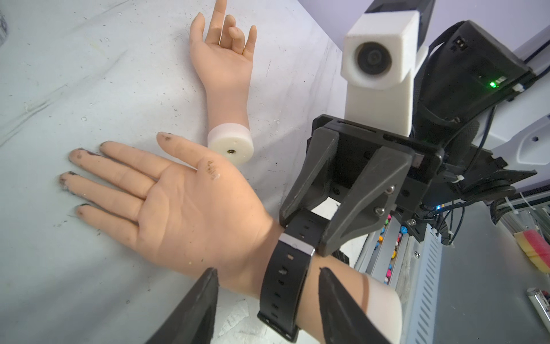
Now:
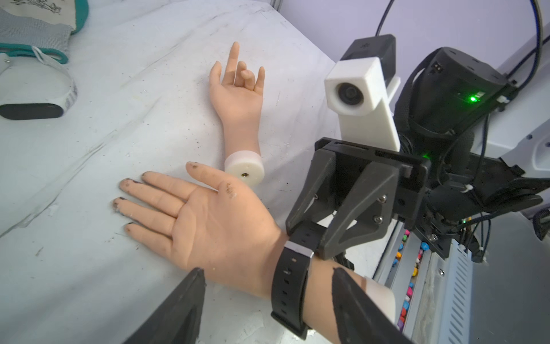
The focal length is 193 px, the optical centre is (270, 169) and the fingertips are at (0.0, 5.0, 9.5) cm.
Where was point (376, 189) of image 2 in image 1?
[387, 179]
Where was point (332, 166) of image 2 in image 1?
[334, 149]
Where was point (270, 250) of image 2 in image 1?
[260, 242]
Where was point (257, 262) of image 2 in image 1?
[243, 256]
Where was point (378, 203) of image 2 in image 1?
[385, 194]
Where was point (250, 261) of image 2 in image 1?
[235, 255]
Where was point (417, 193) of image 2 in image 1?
[426, 185]
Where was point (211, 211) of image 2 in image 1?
[188, 193]
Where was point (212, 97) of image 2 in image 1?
[193, 57]
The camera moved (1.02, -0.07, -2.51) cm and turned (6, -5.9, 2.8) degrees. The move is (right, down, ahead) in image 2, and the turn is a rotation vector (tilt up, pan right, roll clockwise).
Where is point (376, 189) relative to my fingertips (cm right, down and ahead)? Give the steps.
Match in image 1: (387, 179)
Lens distortion: small
With the camera's turn undone = (387, 179) rotated by (-6, 5.9, -2.8) degrees = (418, 194)
Disparity in x = 418 - 376 = 42 px
Pixels from centre = 418 - 270 = 148 px
Depth = (focal length · move right - pixels from centre · move ahead) / disparity = (193 · 1.02 - 148 · (-2.51)) / 42 = (196.86 - (-371.48)) / 42 = 568.34 / 42 = 13.5 cm
Right of the camera = (x - centre x) · depth / focal length = (376 - 270) · 13.5 / 193 = 7.4 cm
Down from the camera = (y - centre y) · depth / focal length = (189 - 169) · 13.5 / 193 = 1.4 cm
Offset = (right, down, depth) - fingertips = (7.4, 1.4, 13.5) - (0.0, 5.0, 9.5) = (7.4, -3.6, 4.0) cm
Between the fingers? no
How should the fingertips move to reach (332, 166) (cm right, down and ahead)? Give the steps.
Match in image 1: (334, 149)
Lens distortion: small
With the camera's turn undone = (334, 149) rotated by (-6, 5.9, -2.8) degrees = (356, 165)
Disparity in x = 356 - 332 = 24 px
Pixels from centre = 356 - 270 = 86 px
Depth = (focal length · move right - pixels from centre · move ahead) / disparity = (193 · 1.02 - 86 · (-2.51)) / 24 = (196.86 - (-215.86)) / 24 = 412.72 / 24 = 17.2 cm
Right of the camera = (x - centre x) · depth / focal length = (332 - 270) · 17.2 / 193 = 5.5 cm
Down from the camera = (y - centre y) · depth / focal length = (166 - 169) · 17.2 / 193 = -0.3 cm
Offset = (right, down, depth) - fingertips = (5.5, -0.3, 17.2) - (0.0, 5.0, 9.5) = (5.5, -5.3, 7.7) cm
Between the fingers? no
